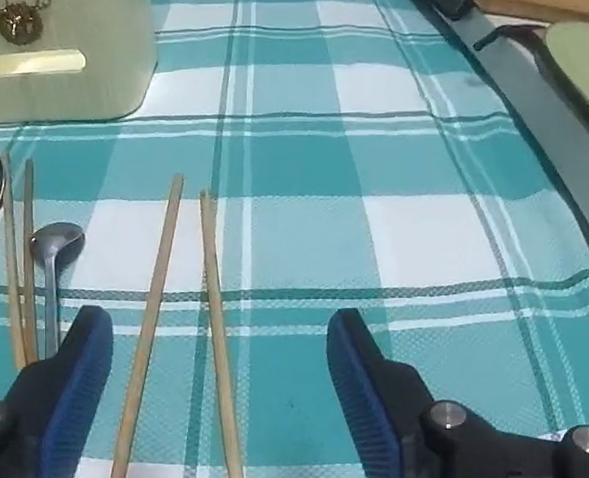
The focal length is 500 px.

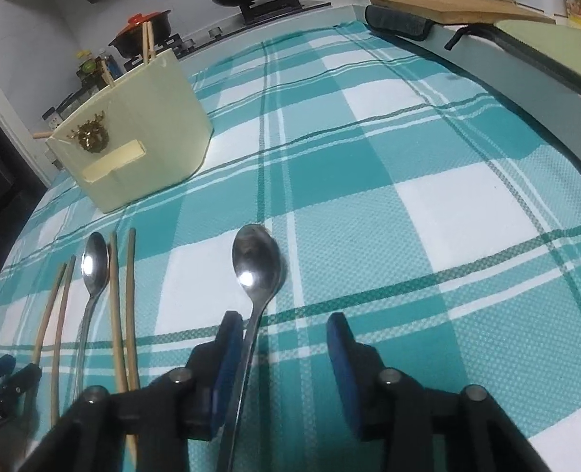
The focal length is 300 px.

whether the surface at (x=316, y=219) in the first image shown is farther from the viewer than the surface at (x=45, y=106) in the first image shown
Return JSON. {"answer": false}
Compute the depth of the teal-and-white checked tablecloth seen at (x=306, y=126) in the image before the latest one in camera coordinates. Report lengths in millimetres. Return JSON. {"answer_mm": 379}
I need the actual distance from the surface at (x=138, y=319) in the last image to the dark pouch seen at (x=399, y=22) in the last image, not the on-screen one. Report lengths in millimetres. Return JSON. {"answer_mm": 508}
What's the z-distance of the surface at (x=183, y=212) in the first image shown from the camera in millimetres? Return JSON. {"answer_mm": 310}
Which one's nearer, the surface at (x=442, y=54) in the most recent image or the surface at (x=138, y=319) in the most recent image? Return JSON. {"answer": "surface at (x=138, y=319) in the most recent image"}
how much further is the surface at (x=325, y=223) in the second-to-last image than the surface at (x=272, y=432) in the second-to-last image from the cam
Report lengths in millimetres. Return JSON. {"answer_mm": 93}
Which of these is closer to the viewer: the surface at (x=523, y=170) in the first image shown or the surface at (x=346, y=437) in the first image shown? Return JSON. {"answer": "surface at (x=346, y=437) in the first image shown"}
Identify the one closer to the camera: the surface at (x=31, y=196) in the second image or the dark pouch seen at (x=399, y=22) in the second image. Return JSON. {"answer": "dark pouch seen at (x=399, y=22) in the second image"}
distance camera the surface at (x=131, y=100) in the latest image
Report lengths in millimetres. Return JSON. {"answer_mm": 217}
